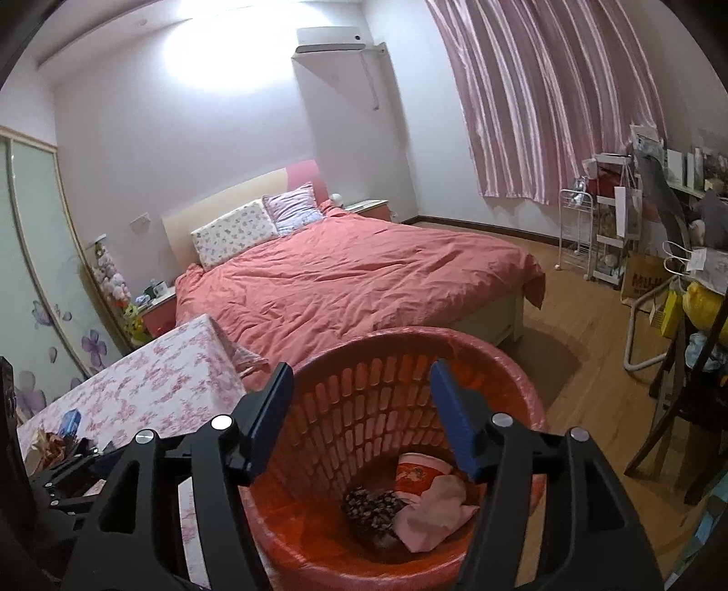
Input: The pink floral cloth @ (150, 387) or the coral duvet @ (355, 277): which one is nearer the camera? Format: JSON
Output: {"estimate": "pink floral cloth"}
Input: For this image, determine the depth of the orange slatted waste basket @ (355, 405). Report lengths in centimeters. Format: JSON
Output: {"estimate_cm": 34.8}
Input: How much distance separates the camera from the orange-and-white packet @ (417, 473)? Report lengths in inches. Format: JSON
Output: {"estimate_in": 14.0}
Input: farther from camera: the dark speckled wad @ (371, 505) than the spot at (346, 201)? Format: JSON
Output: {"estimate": false}
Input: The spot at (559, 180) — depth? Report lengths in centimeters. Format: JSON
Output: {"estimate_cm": 154.3}
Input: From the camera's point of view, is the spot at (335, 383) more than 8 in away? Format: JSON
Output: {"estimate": true}
